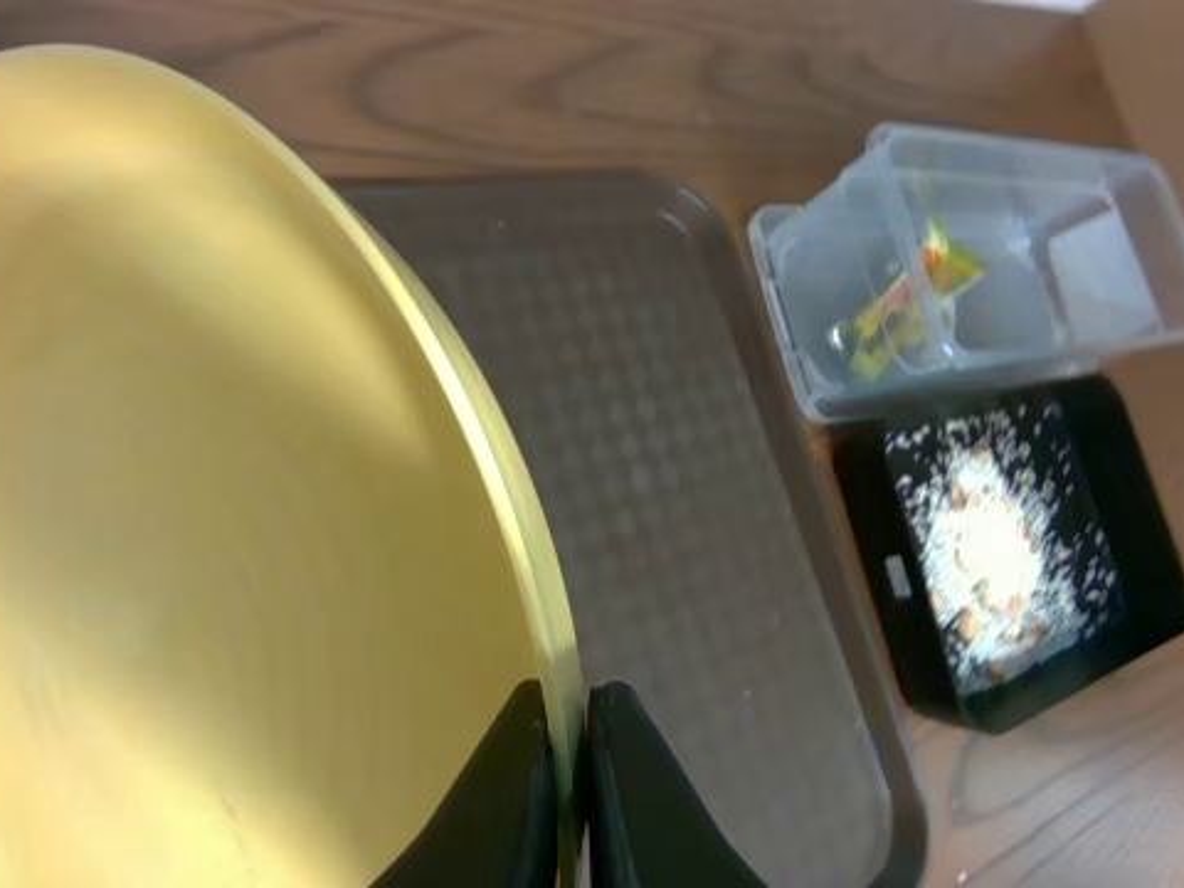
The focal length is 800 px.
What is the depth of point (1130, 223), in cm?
56.8
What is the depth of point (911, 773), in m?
0.433
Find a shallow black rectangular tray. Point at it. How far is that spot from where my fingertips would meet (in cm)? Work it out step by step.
Where the fingertips would meet: pixel (556, 728), depth ≈ 9.5 cm
Shallow black rectangular tray: pixel (1153, 620), depth ≈ 55.6 cm
Forward = object depth − fingertip depth = 55.6 − 9.5 = 46.1 cm
Right of the fingertips ≈ 41.4 cm
Down from the fingertips ≈ 8.9 cm
Total distance = √(forward² + right² + down²) = √(46.1² + 41.4² + 8.9²) = 62.6 cm
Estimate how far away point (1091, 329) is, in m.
0.595
